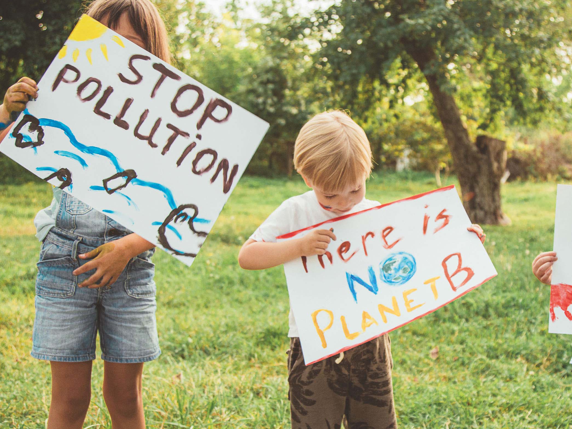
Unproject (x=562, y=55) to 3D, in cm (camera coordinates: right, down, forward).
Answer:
(491, -284, 1035)

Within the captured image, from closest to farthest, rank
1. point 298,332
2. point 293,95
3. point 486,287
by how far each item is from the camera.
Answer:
point 298,332 < point 486,287 < point 293,95

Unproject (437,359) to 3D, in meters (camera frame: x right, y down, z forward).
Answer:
(1.04, 1.00, 4.02)

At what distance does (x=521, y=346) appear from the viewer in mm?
4011

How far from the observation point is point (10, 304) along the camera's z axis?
515 cm

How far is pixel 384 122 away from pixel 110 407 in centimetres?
1028

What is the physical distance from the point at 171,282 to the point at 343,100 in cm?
532

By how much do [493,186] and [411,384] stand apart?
7.68 meters

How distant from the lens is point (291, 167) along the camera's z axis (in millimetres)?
23441

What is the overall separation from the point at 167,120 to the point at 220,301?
3.57m

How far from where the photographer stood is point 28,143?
206cm

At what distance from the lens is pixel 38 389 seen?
11.3 feet

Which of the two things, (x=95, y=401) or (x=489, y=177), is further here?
(x=489, y=177)

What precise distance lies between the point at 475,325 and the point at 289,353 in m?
2.77

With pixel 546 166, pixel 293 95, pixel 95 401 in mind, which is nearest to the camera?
pixel 95 401

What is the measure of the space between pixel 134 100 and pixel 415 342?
295 centimetres

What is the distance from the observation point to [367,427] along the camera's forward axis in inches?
82.5

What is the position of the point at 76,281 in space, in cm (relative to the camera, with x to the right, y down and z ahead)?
(-66, 22, 207)

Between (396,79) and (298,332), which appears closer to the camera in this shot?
(298,332)

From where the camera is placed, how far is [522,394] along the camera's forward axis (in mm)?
3293

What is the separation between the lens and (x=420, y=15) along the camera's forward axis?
889 cm

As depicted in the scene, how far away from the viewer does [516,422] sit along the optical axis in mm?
3007

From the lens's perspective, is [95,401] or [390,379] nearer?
[390,379]
